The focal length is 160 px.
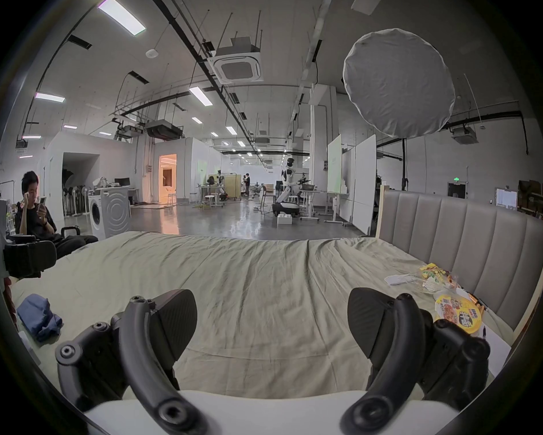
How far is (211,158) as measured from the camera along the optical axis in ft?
23.69

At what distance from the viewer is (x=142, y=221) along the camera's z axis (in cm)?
343.0

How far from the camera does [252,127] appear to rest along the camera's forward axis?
289.94 inches

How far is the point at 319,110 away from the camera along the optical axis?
5.23 metres

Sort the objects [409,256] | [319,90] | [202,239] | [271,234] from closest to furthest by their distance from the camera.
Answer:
[409,256], [202,239], [271,234], [319,90]

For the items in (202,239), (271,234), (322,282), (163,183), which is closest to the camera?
(322,282)

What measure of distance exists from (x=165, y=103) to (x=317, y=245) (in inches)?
323.30

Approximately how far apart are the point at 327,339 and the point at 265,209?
5.05 metres

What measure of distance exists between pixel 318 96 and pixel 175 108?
5976mm

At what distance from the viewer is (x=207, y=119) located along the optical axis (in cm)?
650.9

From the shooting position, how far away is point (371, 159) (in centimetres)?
232.7

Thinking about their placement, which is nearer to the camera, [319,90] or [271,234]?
[271,234]

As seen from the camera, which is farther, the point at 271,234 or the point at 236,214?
the point at 236,214

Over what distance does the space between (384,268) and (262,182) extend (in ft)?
22.89

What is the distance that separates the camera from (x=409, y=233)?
69.1cm

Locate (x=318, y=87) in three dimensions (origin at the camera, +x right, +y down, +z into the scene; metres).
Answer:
(1.174, -3.255, 3.110)

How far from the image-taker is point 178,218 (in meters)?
4.02

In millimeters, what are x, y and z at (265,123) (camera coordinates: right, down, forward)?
(-287, -4672, 7271)

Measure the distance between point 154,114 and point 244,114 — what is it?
4.38 metres

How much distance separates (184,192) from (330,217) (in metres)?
5.99

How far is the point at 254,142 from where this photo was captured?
7351 mm

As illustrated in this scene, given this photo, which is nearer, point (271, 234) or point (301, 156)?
point (271, 234)

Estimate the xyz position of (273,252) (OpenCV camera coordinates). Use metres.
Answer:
(0.012, 0.176, 0.809)
